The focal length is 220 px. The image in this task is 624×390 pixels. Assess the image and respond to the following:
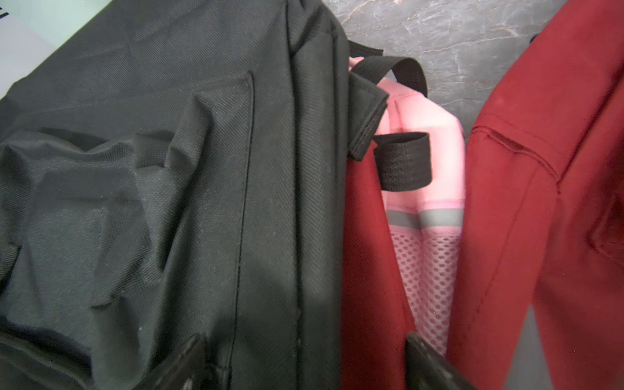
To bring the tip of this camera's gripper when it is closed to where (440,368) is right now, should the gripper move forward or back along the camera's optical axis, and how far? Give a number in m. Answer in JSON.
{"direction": "back", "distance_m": 0.027}

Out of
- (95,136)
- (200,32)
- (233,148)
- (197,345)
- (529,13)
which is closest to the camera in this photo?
(197,345)

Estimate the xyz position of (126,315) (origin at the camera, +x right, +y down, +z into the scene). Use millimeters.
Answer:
(-90, 56, 109)

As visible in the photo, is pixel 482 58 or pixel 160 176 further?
pixel 482 58

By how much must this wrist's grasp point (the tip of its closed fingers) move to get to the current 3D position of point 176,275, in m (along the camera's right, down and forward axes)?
(-0.061, -0.016, 0.006)

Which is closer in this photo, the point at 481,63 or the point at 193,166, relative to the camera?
the point at 193,166

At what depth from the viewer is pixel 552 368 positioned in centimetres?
11.1

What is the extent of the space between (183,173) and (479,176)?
0.159 metres

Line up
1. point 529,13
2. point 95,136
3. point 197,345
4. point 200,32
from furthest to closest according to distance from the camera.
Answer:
point 529,13 > point 95,136 > point 200,32 > point 197,345

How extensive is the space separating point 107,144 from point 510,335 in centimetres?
23.9

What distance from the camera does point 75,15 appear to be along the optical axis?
0.263 m

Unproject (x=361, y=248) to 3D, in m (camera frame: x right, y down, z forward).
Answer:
(0.026, 0.023, 0.102)

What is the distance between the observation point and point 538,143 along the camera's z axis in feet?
0.405

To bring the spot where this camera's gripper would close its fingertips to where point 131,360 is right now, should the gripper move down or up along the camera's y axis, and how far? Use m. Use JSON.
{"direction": "down", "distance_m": 0.020}

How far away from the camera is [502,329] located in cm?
9.2

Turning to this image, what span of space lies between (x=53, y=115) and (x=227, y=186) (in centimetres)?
19.3

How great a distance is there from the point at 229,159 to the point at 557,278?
0.622ft

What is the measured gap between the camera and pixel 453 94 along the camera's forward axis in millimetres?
192

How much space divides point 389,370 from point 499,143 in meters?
0.131

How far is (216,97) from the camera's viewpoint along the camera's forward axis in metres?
0.114

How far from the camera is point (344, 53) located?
105mm

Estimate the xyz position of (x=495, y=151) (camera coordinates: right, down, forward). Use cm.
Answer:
(11.0, -2.4, 12.7)

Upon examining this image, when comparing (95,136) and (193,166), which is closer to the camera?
(193,166)

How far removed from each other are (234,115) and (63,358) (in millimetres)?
155

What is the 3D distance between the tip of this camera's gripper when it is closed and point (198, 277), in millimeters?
52

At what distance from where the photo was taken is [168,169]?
0.110m

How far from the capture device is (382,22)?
24.2 centimetres
